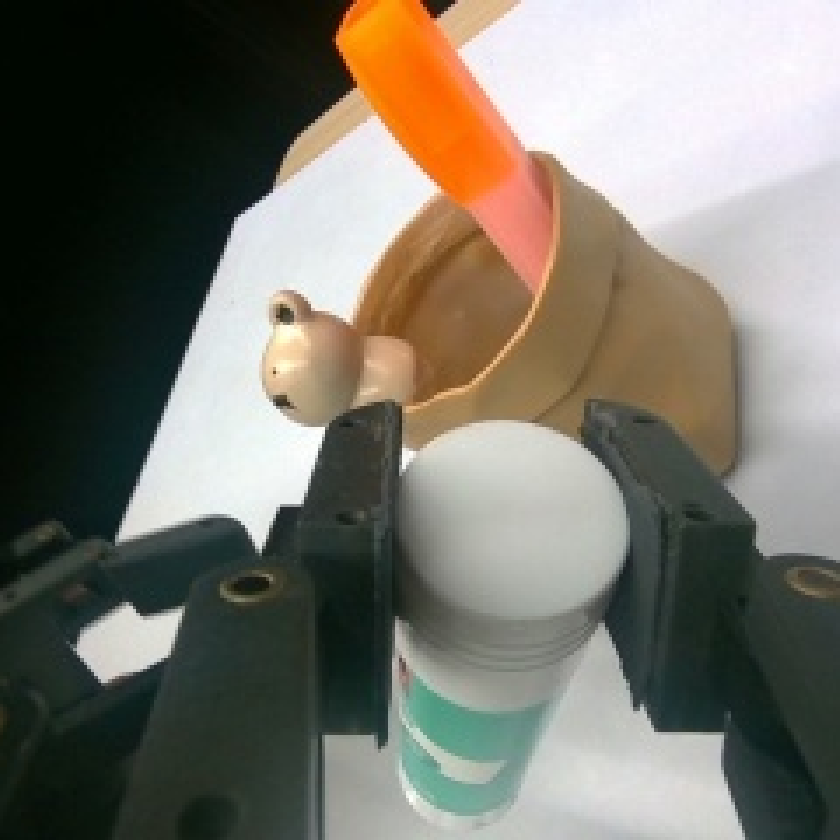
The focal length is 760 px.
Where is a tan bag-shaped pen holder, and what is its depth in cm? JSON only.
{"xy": [621, 337], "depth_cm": 15.9}
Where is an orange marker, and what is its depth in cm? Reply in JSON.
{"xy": [418, 85], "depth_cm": 13.7}
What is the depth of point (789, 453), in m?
0.18
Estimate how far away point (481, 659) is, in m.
0.09
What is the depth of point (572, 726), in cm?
19.5
